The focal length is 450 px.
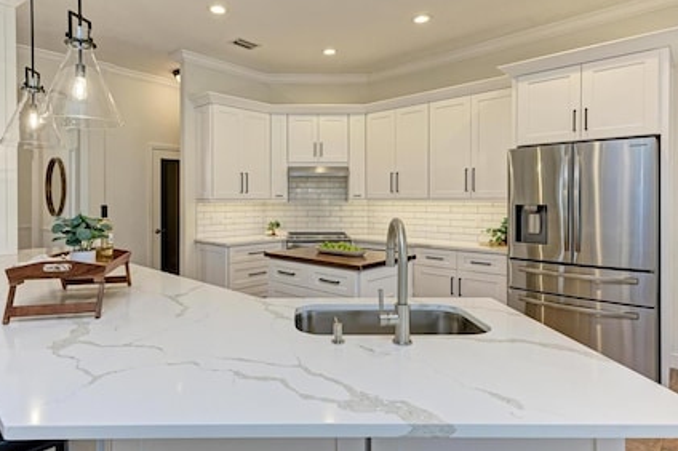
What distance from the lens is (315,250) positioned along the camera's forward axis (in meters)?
4.01

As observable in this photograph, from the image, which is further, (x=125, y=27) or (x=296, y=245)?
(x=296, y=245)

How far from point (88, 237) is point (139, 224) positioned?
3.76 metres

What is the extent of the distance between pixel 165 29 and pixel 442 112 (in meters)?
2.86

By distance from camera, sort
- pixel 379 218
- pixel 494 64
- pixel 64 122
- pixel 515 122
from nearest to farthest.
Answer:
1. pixel 64 122
2. pixel 515 122
3. pixel 494 64
4. pixel 379 218

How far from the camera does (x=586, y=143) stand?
3370 millimetres

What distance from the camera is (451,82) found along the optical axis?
16.3 feet

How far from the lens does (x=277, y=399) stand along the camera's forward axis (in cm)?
107

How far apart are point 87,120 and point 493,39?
3.93 m

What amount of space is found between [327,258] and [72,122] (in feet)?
6.45

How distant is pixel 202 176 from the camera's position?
15.7ft

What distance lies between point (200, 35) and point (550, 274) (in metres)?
3.72

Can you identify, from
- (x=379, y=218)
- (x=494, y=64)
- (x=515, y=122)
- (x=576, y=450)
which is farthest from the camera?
(x=379, y=218)

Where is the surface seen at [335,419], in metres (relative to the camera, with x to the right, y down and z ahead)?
(-0.01, 0.41, 0.99)

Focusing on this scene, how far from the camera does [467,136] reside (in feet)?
14.8

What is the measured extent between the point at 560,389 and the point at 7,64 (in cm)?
409

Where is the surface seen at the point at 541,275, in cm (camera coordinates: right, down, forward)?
(152, 37, 360)

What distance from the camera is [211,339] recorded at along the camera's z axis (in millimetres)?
1475

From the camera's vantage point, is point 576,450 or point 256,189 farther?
point 256,189

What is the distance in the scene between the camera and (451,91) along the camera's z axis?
15.0 ft

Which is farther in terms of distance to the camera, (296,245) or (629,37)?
(296,245)

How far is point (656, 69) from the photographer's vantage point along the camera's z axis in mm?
3179

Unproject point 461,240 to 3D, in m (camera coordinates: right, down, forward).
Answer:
(1.26, 0.15, 4.87)
